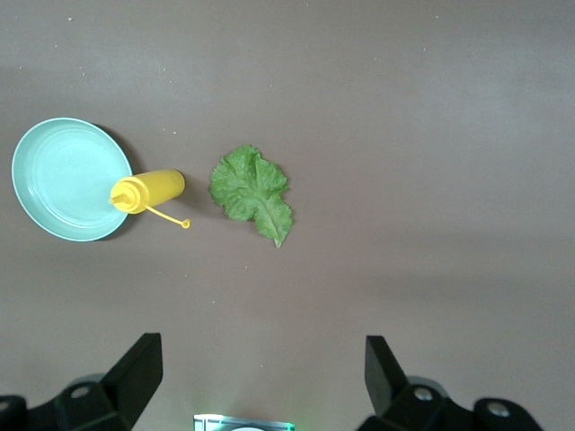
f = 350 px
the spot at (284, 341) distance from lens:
24.5 inches.
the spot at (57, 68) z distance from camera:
21.2 inches.
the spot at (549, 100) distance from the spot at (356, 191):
12.4 inches.
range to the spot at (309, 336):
24.3 inches.
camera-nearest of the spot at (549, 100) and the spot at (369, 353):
The spot at (369, 353).
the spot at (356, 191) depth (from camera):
22.0 inches.
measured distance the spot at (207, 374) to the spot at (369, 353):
23.3 inches.
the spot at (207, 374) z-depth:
25.5 inches.
